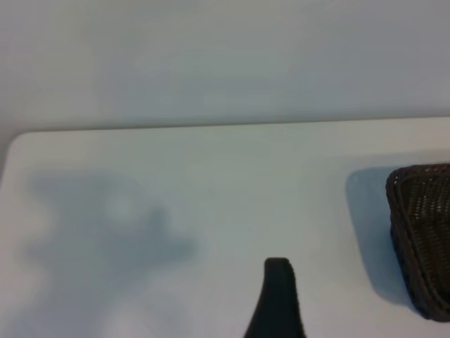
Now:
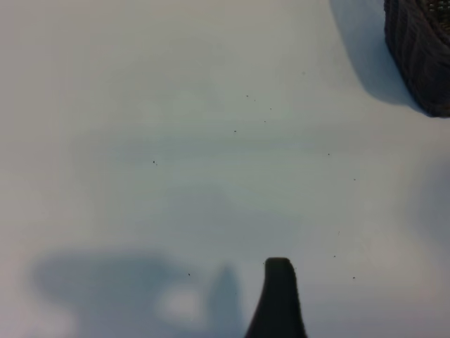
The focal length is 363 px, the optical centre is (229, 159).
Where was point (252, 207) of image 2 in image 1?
out of view
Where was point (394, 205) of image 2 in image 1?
out of view
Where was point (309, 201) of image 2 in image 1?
out of view
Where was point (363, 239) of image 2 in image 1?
out of view
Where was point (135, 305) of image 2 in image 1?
out of view
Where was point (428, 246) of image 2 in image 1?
out of view
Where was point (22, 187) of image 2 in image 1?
out of view
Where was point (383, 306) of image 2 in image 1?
out of view
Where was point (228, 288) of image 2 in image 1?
out of view
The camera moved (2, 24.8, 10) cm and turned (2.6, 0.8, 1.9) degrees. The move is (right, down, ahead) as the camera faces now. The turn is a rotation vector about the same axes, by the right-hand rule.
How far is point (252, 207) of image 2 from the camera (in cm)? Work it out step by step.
Same point in image 1: out of view, so can't triangulate
Depth ≈ 35.5 cm
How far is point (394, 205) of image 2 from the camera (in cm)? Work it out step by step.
Same point in image 1: out of view, so can't triangulate
Depth ≈ 36.4 cm
